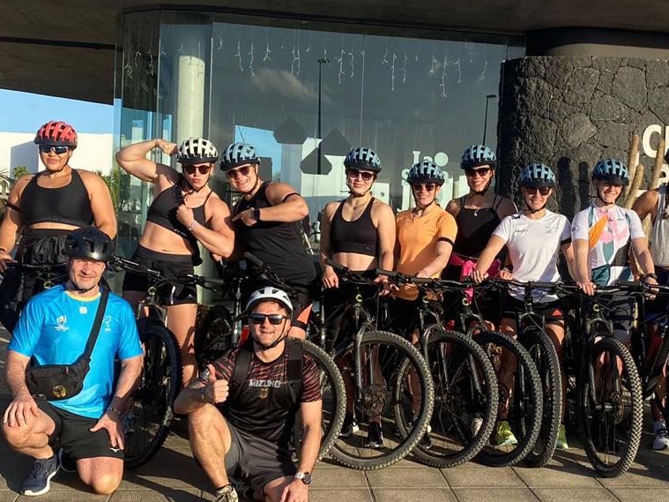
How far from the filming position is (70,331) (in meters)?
4.63

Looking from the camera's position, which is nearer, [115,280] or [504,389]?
[504,389]

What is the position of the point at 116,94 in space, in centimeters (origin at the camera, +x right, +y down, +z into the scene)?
(-251, -182, 1115)

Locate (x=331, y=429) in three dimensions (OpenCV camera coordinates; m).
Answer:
(-0.01, 0.91, 4.71)

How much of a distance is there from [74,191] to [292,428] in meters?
1.99

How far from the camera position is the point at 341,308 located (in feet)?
17.8

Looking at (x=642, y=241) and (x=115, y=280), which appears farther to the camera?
(x=115, y=280)

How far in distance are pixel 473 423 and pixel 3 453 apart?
8.64ft

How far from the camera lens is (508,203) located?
598cm

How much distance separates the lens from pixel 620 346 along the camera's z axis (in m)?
4.96

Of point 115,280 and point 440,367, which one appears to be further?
point 115,280

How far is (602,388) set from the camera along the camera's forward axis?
5.15 m

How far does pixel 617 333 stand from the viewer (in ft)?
17.6

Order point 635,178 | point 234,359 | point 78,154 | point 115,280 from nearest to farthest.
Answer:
1. point 234,359
2. point 635,178
3. point 115,280
4. point 78,154

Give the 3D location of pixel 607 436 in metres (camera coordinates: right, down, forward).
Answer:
(1.58, 1.07, 5.13)

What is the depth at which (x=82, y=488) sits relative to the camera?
15.5 ft

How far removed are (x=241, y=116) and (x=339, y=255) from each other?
16.6ft

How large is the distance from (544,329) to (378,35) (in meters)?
5.70

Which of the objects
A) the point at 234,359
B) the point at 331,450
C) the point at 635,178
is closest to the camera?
the point at 234,359

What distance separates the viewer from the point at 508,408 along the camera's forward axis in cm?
542

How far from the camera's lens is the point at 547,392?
5.13 m

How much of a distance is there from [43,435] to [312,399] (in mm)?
1313

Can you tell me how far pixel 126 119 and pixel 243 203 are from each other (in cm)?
579
